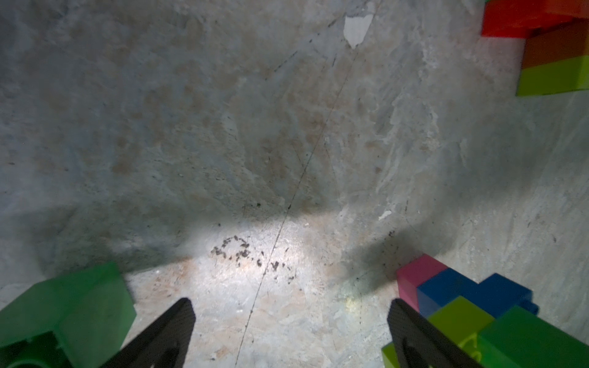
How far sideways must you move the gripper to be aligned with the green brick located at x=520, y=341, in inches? Right: 4.8 inches.
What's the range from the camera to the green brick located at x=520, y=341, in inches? 4.3 inches.
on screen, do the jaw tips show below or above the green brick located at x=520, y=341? Above.
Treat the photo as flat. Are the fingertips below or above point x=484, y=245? Below.
